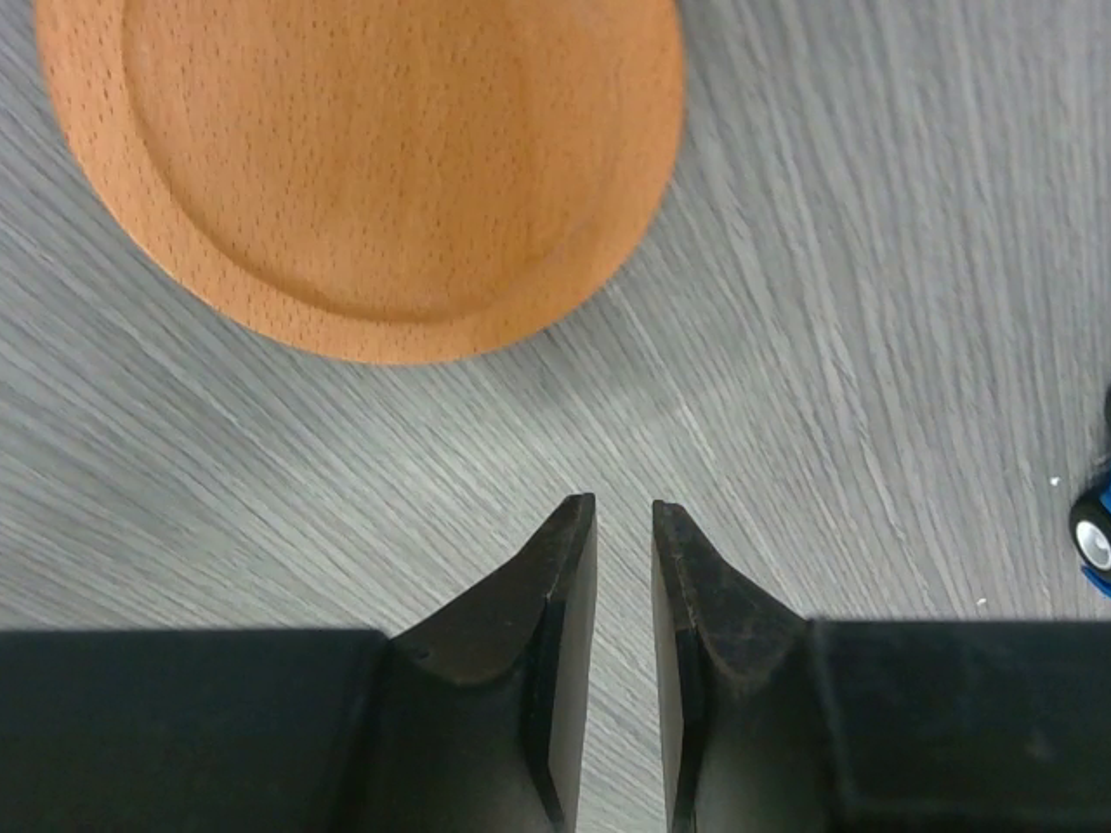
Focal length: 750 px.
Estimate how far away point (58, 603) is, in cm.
16.5
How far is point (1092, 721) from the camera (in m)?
0.031
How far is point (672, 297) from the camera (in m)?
0.151
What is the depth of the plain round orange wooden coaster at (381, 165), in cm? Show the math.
Real size ≈ 8.7 cm
Opposite edges: (91, 181), (667, 181)
Apparent size = 667 − 91 = 576 px
Distance = focal length × real size / apparent size = 750 × 8.7 / 576 = 11.3 cm
